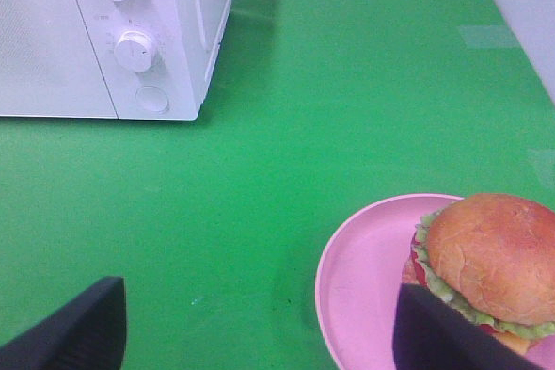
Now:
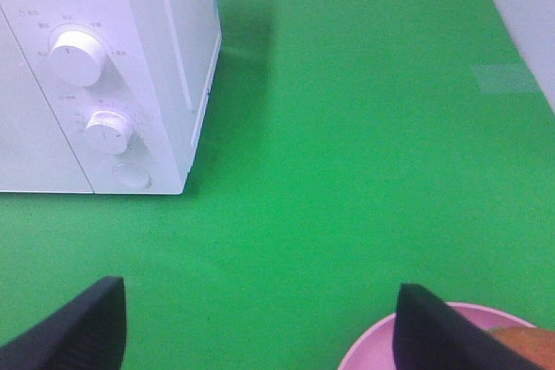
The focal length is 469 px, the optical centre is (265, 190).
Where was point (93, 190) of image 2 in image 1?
[117, 115]
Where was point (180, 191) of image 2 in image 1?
[194, 117]
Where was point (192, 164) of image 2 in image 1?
[204, 98]
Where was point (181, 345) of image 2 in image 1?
[194, 236]
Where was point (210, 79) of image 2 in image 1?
[221, 30]
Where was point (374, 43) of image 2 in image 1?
[371, 7]
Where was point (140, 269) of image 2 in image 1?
[158, 180]
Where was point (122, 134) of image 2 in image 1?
[148, 51]
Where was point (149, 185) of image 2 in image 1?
[167, 110]
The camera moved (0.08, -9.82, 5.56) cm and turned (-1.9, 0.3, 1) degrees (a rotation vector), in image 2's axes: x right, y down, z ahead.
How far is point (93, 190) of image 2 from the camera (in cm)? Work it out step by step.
In image 1: (117, 115)
Lens distortion: small
Corrected for the turn = (117, 115) rotated by (1.9, -0.3, -1) degrees = (112, 101)
Parallax in y = 101 - 190 = -89 px
Pixels from centre = 101 - 190 = -89 px
Depth = (focal length * move down - pixels from centre * move ahead) / parallax = (469 * (-9.82) - (-89) * 5.56) / (-89) = (-4605.58 - (-494.84)) / (-89) = -4110.74 / (-89) = 46.2 cm
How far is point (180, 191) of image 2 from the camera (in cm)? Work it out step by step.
In image 1: (194, 117)
Lens distortion: small
Corrected for the turn = (194, 117) rotated by (1.9, -0.3, -1) degrees = (190, 102)
Parallax in y = 102 - 191 = -89 px
Pixels from centre = 102 - 190 = -88 px
Depth = (focal length * move down - pixels from centre * move ahead) / parallax = (469 * (-9.82) - (-88) * 5.56) / (-89) = (-4605.58 - (-489.28)) / (-89) = -4116.3 / (-89) = 46.3 cm
